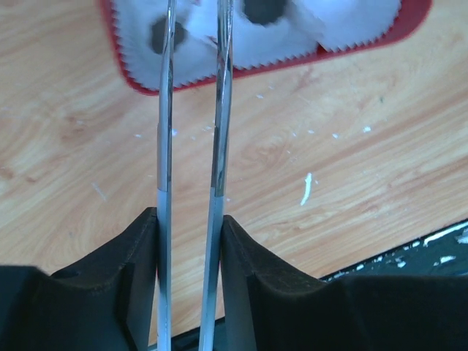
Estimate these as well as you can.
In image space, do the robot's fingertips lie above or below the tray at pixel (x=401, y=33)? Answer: The robot's fingertips appear below the tray at pixel (x=401, y=33) in the picture.
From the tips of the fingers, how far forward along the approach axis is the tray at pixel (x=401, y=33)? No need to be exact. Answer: About 11 cm along the axis.
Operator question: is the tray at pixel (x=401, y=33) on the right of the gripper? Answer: Yes.
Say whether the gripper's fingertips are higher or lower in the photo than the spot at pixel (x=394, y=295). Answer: The gripper's fingertips are higher in the photo.
